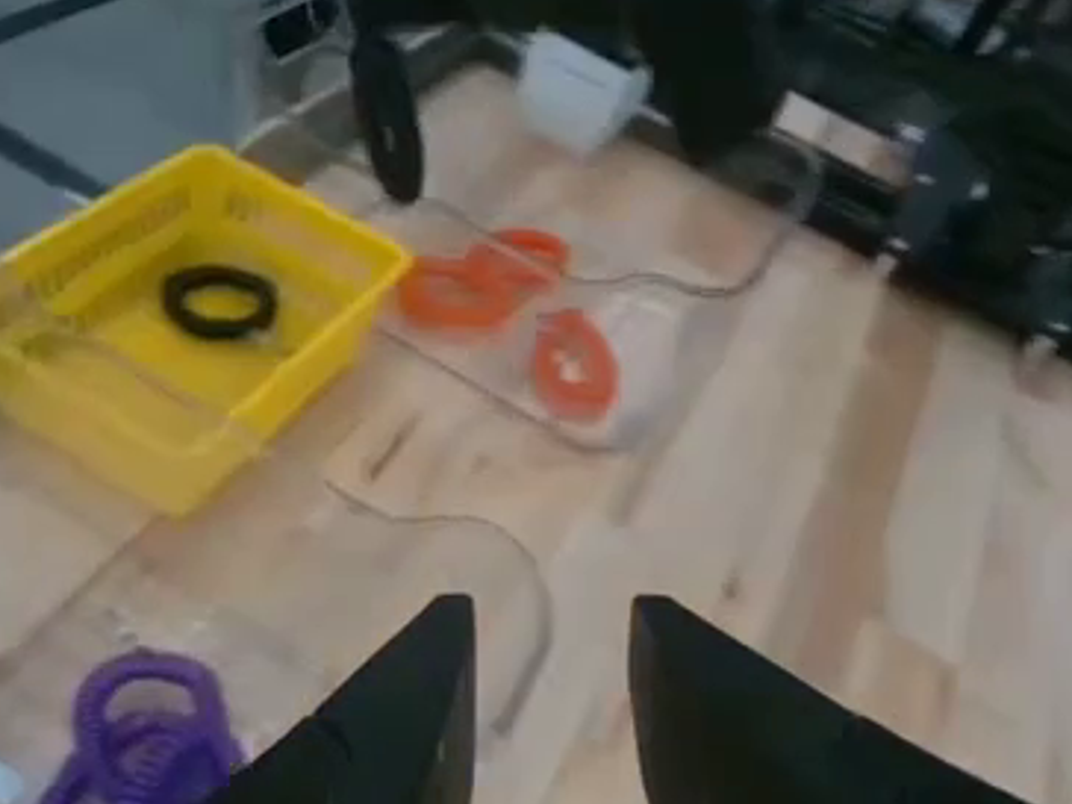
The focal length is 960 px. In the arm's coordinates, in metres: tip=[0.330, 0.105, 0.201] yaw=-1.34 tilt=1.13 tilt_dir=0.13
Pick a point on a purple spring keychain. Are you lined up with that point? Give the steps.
Purple spring keychain: at (154, 758)
Spot straight below the gripper: below the picture
Offset right in the picture ~ -0.070 m
Offset up in the picture ~ 0.077 m
Picture right, in the arm's axes = (cos(yaw), sin(yaw)) = (cos(-1.34), sin(-1.34)) = (0.229, -0.973)
Picture up, in the arm's axes = (-sin(yaw), cos(yaw)) = (0.973, 0.229)
Move = offset right * picture right + offset up * picture up = -0.070 * (0.229, -0.973) + 0.077 * (0.973, 0.229) = (0.059, 0.086) m
Target = tip + move = (0.330, 0.105) + (0.059, 0.086) = (0.389, 0.191) m
Length of the move = sqrt(0.059**2 + 0.086**2) = 0.104 m
Lined up (within 0.02 m)? 0.104 >= 0.02, so no
